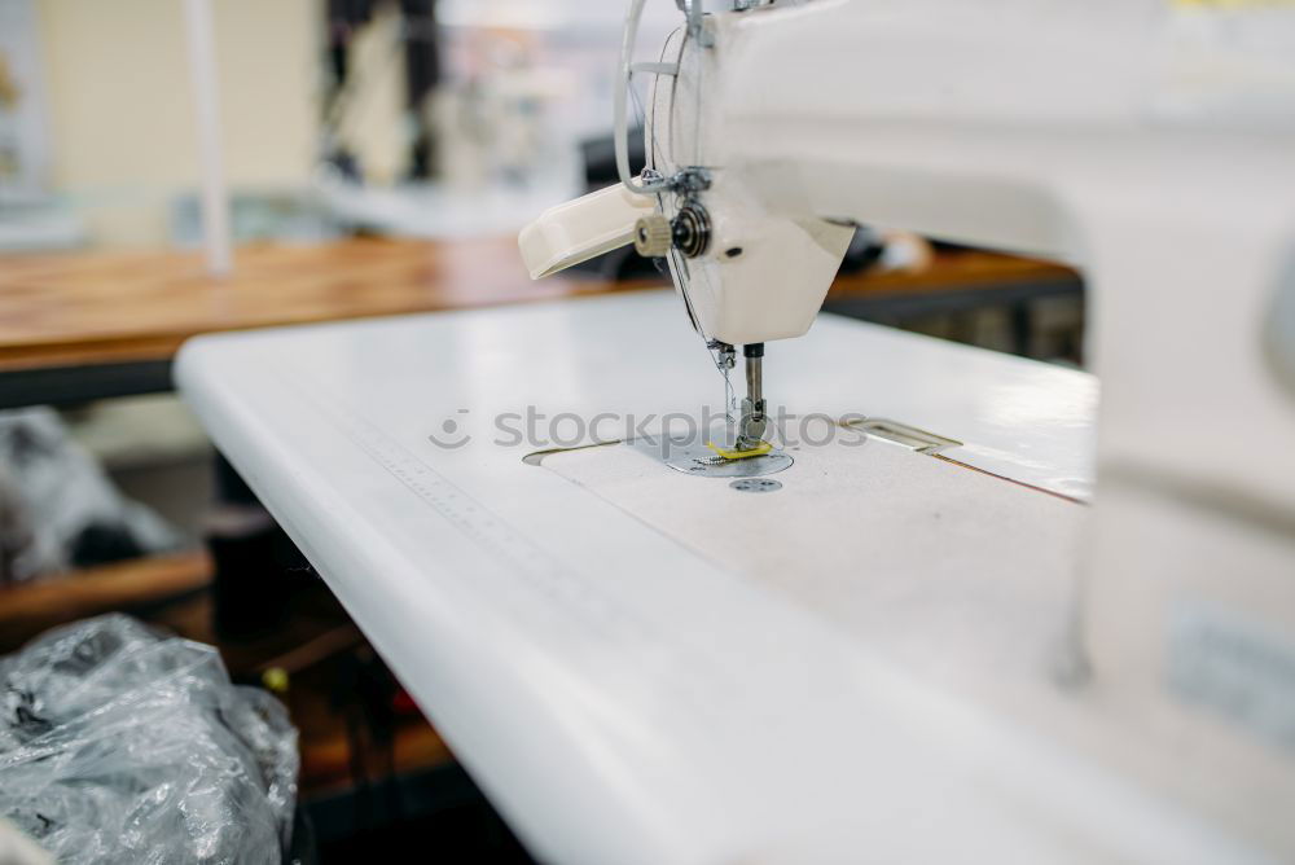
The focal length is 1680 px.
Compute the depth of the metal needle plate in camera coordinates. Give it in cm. That's 58.0 cm.
